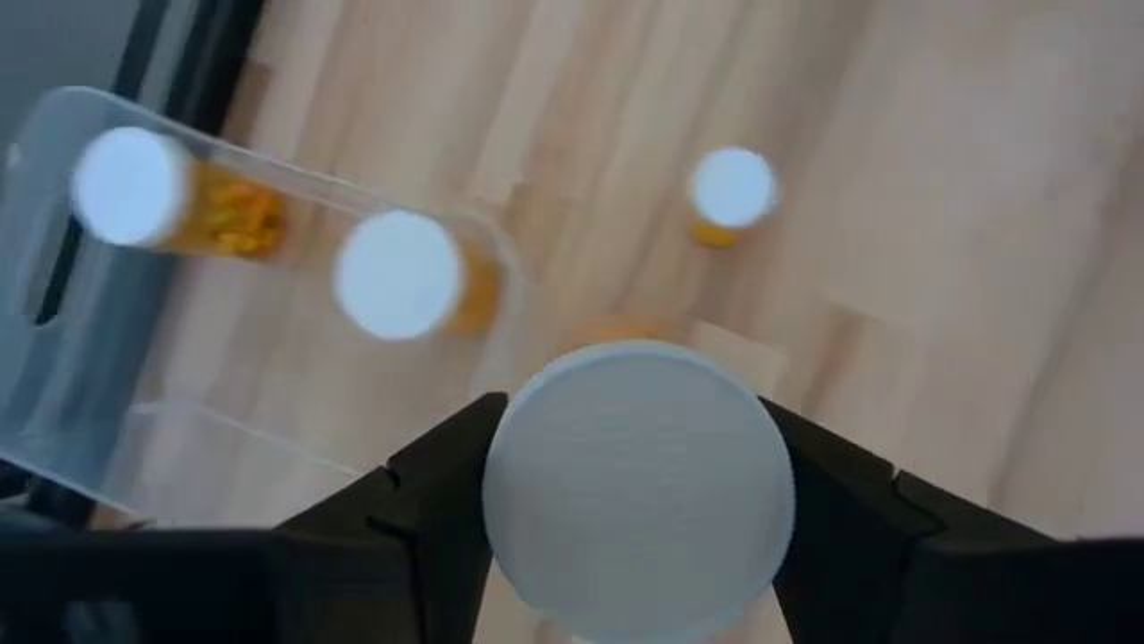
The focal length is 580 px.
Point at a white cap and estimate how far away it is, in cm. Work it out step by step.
Location: (637, 492)
Opposite edges: (483, 491), (792, 491)
Span in the image = 792 - 483 = 309 px
Actual span ≈ 4.2 cm
Depth = focal length * actual span / span in the image = 580 * 4.2 / 309 = 7.9 cm
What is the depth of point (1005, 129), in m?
0.22
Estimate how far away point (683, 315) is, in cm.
24.4
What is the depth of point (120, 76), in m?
0.28
